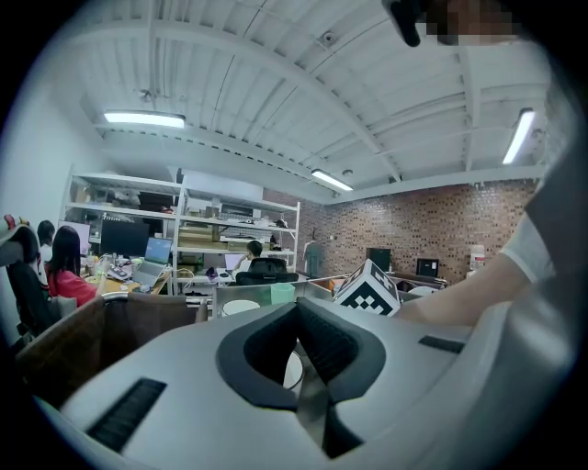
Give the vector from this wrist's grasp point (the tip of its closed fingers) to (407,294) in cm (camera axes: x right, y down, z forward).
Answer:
(37.1, 15.9, 26.4)

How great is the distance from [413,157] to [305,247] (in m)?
3.694

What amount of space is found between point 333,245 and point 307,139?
2.919 m

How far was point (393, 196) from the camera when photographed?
274.4 centimetres

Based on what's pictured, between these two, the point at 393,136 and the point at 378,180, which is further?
the point at 378,180

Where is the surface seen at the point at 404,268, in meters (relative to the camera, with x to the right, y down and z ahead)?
(2.268, 0.766, 2.416)

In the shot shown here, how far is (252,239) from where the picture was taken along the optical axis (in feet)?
6.964

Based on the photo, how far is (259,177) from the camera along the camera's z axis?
2.869 metres

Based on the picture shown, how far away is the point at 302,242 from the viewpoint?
16.768 ft

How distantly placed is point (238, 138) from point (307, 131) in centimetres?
117.7

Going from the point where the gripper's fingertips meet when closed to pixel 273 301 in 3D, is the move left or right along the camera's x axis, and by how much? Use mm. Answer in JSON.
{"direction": "left", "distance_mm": 76}

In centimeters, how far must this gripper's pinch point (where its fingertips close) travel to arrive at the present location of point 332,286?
47.6

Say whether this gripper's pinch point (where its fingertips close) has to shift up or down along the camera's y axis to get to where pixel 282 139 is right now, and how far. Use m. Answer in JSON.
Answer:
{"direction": "up", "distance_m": 1.615}

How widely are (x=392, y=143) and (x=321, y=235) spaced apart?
3.182 metres

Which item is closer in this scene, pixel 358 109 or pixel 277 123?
pixel 358 109

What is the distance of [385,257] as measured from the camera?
7.965 feet

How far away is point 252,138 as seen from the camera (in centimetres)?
203.0

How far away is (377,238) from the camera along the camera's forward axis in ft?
9.813

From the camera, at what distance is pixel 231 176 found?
103.45 inches

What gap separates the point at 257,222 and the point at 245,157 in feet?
4.989

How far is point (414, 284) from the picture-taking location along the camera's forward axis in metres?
0.484

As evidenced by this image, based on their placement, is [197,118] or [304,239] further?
[304,239]

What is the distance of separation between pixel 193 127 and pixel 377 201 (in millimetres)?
4026

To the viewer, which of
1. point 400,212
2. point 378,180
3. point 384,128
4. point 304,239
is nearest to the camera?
point 384,128

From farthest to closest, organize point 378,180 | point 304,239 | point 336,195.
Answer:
1. point 304,239
2. point 336,195
3. point 378,180

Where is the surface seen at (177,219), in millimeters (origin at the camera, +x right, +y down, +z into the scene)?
(-1539, -159, 1473)

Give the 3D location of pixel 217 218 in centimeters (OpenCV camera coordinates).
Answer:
(-123.0, -22.0, 197.8)
